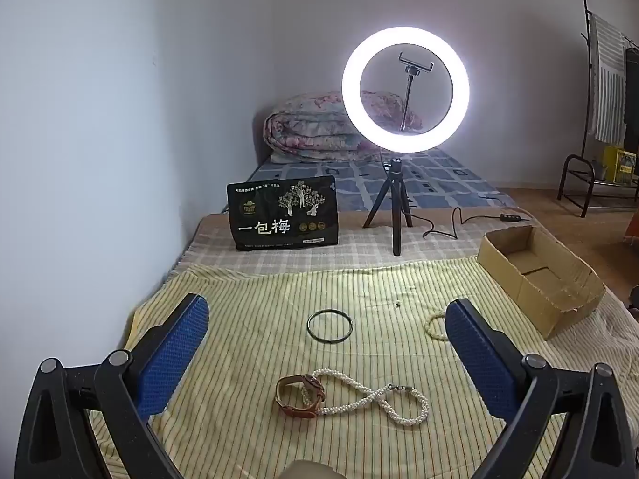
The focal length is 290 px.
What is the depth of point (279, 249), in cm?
62.4
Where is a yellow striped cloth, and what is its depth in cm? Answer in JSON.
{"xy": [223, 432], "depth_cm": 25.0}
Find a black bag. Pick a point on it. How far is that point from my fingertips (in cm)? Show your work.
Where the fingertips would meet: pixel (323, 291), depth ≈ 13.1 cm
Black bag: pixel (277, 213), depth ≈ 61.1 cm
Forward = object depth − fingertip depth = 61.1 − 13.1 = 48.0 cm
Right of the fingertips ≈ -9.9 cm
Down from the fingertips ≈ -4.1 cm
Straight-line distance = √(forward² + right² + down²) = √(48.0² + (-9.9)² + (-4.1)²) = 49.2 cm
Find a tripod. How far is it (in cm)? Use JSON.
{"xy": [394, 177], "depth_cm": 60.7}
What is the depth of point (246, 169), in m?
1.16
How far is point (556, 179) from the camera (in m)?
1.80
